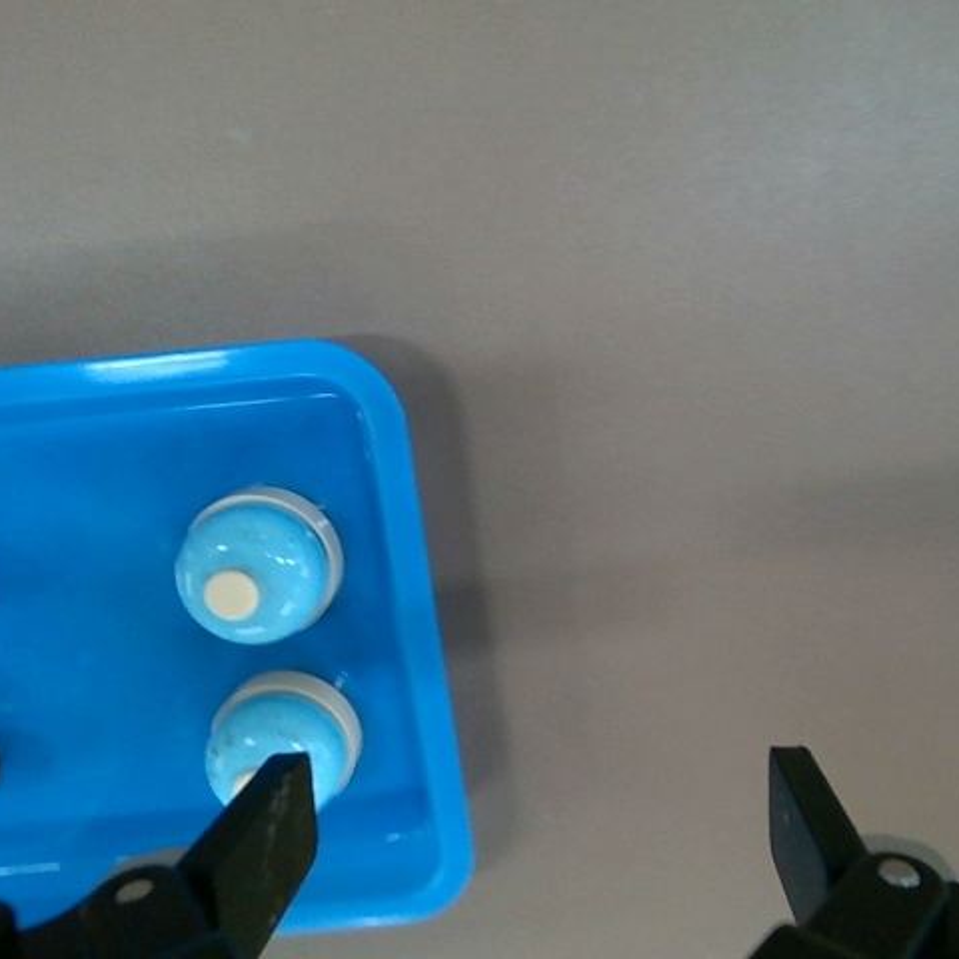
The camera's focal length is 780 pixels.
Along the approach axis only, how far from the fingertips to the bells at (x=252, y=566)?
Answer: Estimated 13.8 centimetres.
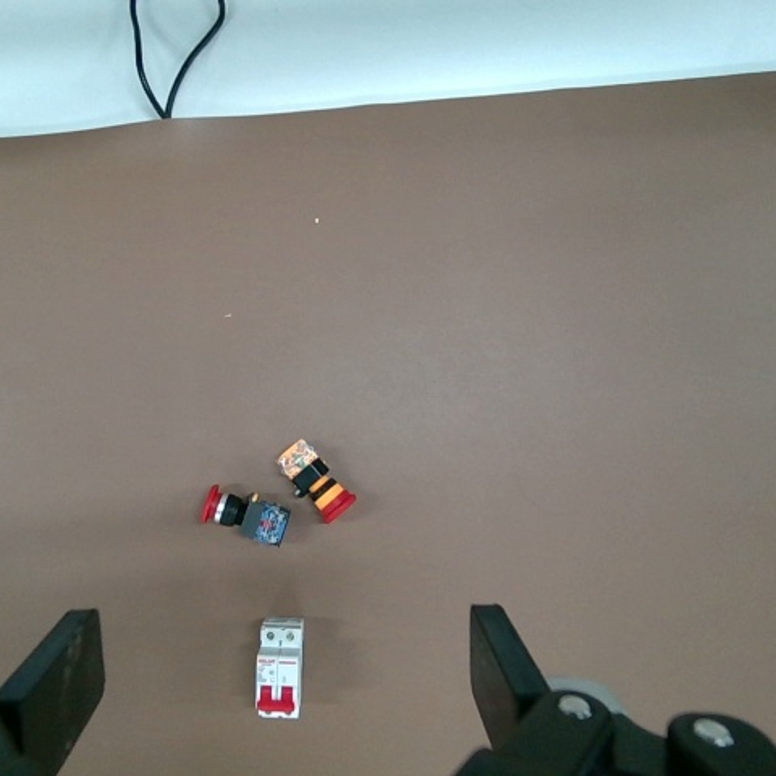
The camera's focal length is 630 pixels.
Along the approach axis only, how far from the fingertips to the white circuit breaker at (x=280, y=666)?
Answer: Estimated 33.8 centimetres.
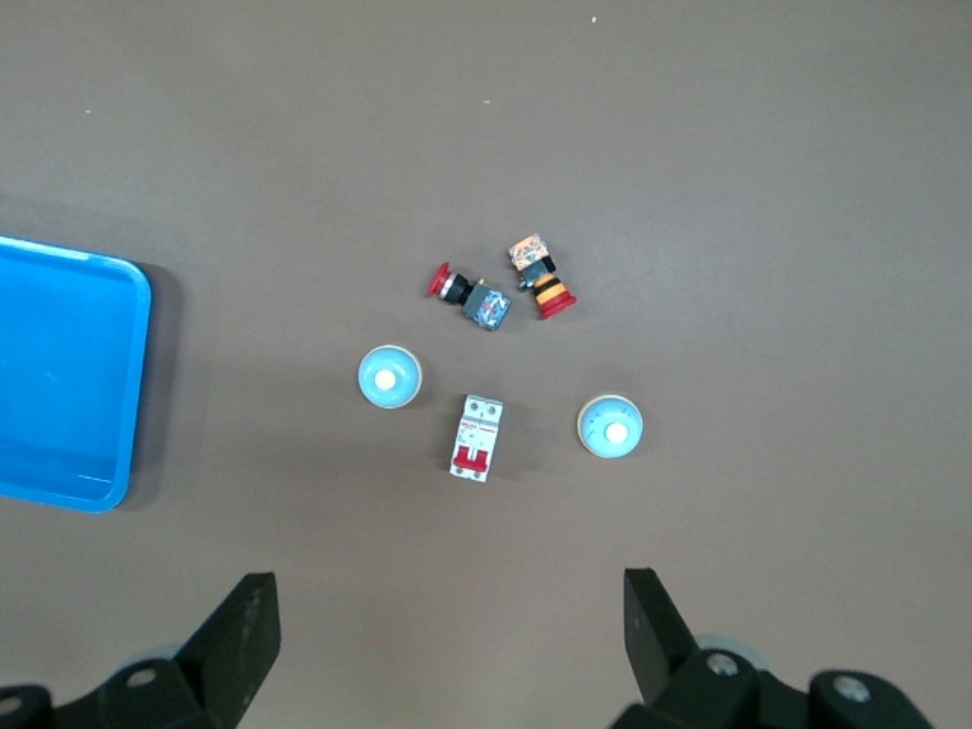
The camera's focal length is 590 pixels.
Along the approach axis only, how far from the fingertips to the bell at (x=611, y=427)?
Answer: Estimated 39.3 centimetres.
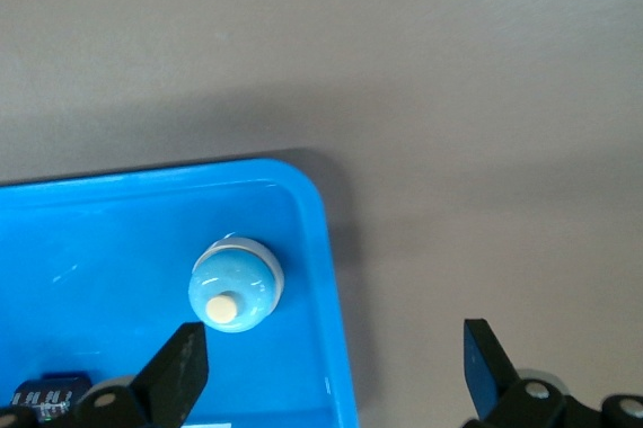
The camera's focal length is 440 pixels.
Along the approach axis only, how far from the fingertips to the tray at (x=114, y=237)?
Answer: Estimated 15.7 centimetres.
